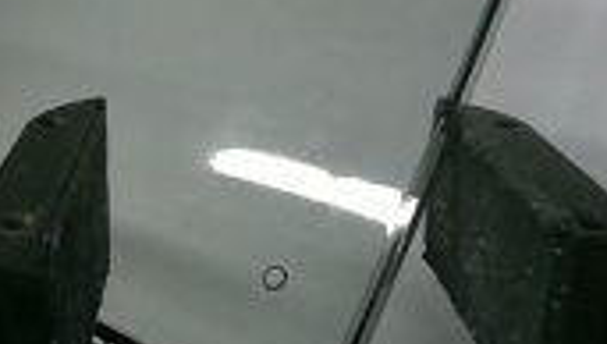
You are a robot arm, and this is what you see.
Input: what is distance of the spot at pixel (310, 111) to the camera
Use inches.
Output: 6.1 inches or so.
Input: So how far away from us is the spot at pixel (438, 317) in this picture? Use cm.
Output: Approximately 12.8 centimetres.
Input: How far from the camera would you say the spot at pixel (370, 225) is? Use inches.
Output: Somewhere near 5.1 inches.
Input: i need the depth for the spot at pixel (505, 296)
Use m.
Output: Maybe 0.082 metres.
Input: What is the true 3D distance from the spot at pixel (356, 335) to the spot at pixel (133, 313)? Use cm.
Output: My estimate is 4.5 centimetres.
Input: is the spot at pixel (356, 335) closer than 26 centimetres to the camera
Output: Yes.
